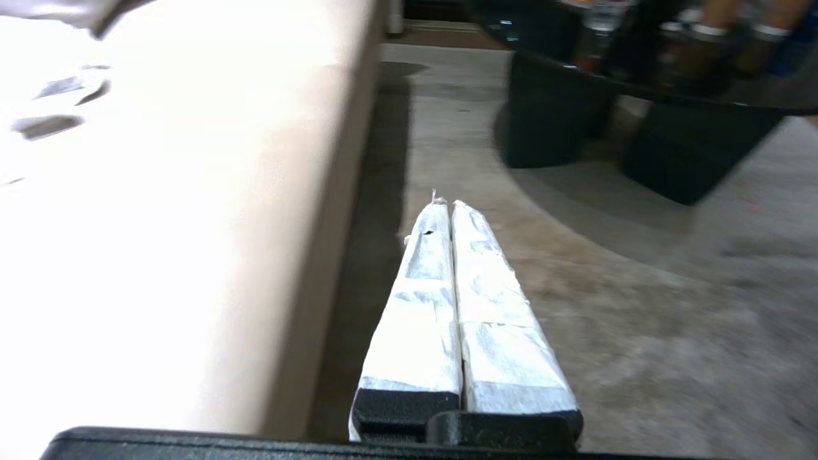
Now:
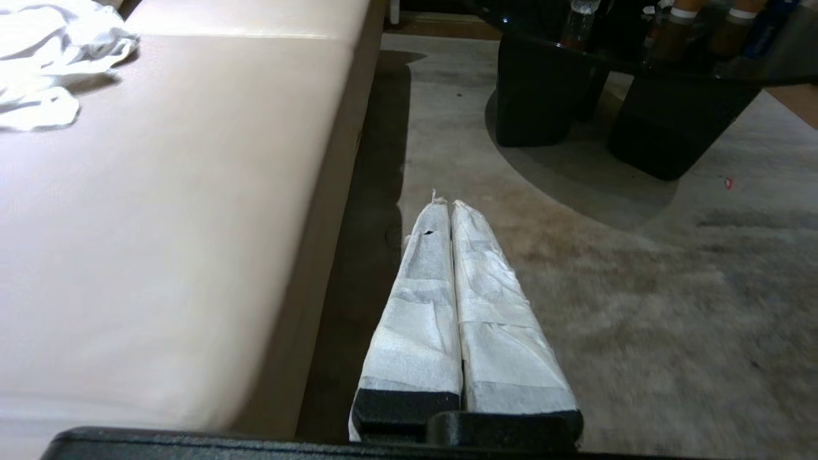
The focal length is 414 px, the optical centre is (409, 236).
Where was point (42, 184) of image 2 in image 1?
out of view
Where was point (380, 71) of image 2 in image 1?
[379, 87]
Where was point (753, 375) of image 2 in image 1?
[797, 435]
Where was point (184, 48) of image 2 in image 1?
[162, 78]
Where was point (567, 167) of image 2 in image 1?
[580, 190]
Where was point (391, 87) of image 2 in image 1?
[392, 102]
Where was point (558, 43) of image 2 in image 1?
[572, 65]
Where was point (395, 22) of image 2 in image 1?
[395, 31]
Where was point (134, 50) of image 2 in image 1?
[105, 81]
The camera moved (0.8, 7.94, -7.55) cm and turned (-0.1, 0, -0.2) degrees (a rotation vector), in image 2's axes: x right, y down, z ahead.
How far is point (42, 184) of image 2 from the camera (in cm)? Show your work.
In image 1: out of view, so can't triangulate
Estimated depth ≈ 44.6 cm
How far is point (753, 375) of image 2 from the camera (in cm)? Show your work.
In image 1: (797, 435)
Lens distortion: small
With the camera's turn undone = (797, 435) rotated by (0.1, 0, 0.2) degrees = (796, 435)
Disparity in y = 435 - 375 = 60 px
Pixels from centre = 435 - 236 = 199 px
Depth = (focal length · move down - pixels from centre · move ahead) / disparity = (414 · 7.94 - 199 · (-7.55)) / 60 = (3287.16 - (-1502.45)) / 60 = 4789.61 / 60 = 79.8 cm
